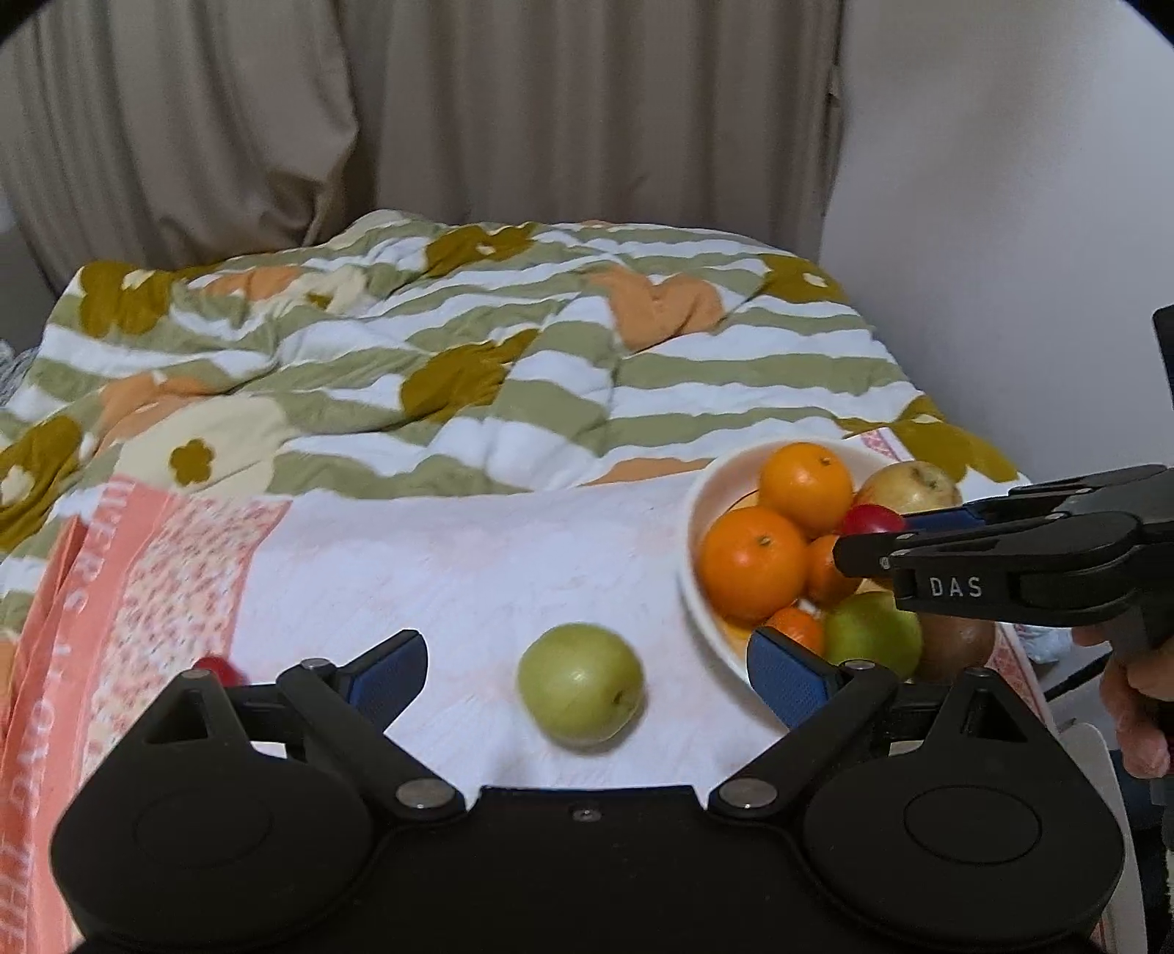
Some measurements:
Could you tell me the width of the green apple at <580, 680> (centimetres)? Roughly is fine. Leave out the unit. 5
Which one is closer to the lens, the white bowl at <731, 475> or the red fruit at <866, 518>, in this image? red fruit
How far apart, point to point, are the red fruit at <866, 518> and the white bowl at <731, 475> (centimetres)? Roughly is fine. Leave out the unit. 11
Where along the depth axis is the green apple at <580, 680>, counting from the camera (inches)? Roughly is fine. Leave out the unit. 9
